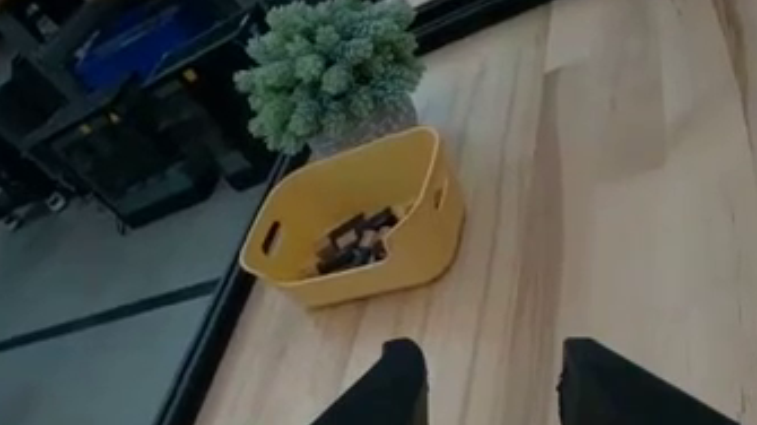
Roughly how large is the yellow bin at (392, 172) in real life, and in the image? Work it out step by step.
Actual span ≈ 16.3 cm
Edges: (244, 267), (459, 190)
Span in the image = √((459 - 244)² + (267 - 190)²) = 228 px
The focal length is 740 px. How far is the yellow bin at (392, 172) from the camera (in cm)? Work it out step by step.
Depth = focal length · actual span / span in the image = 740 · 16.3 / 228 = 52.9 cm
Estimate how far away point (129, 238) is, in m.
3.07
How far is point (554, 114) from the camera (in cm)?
53.8
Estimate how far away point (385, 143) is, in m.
0.52
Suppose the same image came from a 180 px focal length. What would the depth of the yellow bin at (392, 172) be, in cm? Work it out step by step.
Depth = focal length · actual span / span in the image = 180 · 16.3 / 228 = 12.9 cm
